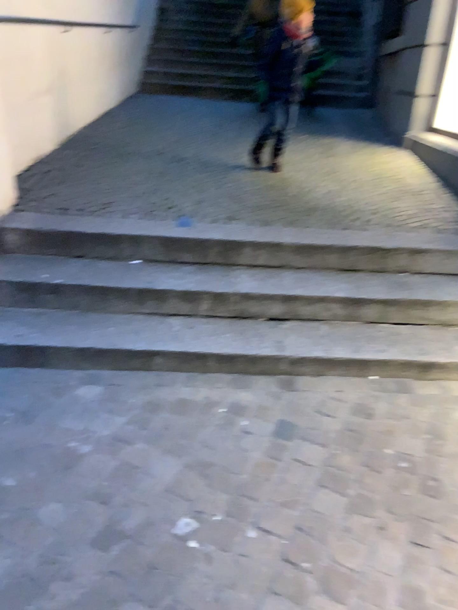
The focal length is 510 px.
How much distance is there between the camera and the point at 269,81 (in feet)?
11.9

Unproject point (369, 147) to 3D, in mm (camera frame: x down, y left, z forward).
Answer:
(-1373, -1290, 4625)

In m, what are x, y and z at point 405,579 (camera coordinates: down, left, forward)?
(0.74, -0.47, 1.34)

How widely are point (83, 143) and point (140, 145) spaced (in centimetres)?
46

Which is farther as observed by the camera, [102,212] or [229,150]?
[229,150]

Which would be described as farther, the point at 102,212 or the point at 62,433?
the point at 102,212

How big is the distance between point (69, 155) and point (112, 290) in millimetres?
1891

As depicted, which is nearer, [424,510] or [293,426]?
[424,510]

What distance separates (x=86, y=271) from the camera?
2318mm

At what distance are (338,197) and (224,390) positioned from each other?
5.78 feet

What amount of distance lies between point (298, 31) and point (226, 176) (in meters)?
1.14

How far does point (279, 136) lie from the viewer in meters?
3.84

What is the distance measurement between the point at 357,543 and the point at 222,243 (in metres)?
1.54

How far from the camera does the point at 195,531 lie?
1427mm

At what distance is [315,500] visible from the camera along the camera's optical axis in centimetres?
155

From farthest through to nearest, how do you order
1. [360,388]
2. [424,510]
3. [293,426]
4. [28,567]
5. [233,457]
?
[360,388]
[293,426]
[233,457]
[424,510]
[28,567]

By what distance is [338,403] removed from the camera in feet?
6.57

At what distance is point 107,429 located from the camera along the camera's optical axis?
5.94ft

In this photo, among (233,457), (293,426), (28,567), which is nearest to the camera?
(28,567)

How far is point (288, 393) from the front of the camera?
204cm

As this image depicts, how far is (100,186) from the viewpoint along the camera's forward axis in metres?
3.17

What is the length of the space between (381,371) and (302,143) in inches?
119

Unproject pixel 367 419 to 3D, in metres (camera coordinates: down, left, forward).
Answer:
(0.46, -0.53, 1.92)
